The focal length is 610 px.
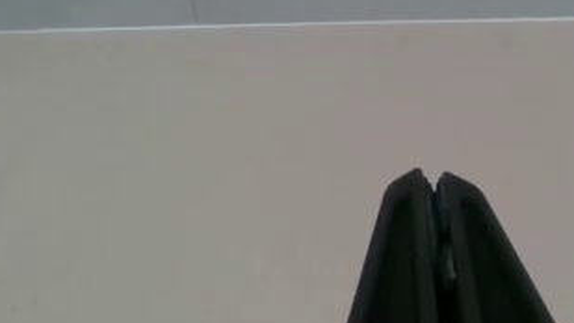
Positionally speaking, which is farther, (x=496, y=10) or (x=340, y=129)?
(x=496, y=10)

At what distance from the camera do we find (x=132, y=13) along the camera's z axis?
0.728 meters

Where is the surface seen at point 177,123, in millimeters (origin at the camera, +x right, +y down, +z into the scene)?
(-89, -31, 538)

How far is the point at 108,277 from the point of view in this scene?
40.4 cm

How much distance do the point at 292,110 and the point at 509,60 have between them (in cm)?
21.3

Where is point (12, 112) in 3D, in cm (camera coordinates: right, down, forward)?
(-23.7, -4.2, 58.5)

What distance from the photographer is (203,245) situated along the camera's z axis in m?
0.415

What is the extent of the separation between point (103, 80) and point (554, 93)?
0.414 meters

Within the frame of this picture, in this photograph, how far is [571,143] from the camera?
449mm

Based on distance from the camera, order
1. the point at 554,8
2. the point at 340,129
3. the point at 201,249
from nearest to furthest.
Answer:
1. the point at 201,249
2. the point at 340,129
3. the point at 554,8

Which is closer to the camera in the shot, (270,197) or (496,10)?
(270,197)

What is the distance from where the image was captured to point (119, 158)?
0.508 m

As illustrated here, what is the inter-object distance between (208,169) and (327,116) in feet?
0.363

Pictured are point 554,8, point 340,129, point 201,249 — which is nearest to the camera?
point 201,249

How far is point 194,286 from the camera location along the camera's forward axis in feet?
1.271

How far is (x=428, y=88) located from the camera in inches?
21.15

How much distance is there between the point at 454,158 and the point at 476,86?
11.0cm

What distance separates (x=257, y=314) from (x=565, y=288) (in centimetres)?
18.5

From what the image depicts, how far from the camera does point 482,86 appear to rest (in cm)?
52.9

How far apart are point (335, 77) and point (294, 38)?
9.3 cm

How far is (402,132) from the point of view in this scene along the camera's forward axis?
48.8cm

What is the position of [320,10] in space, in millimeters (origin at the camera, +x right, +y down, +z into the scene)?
(39, -165, 683)

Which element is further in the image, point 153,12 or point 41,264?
point 153,12
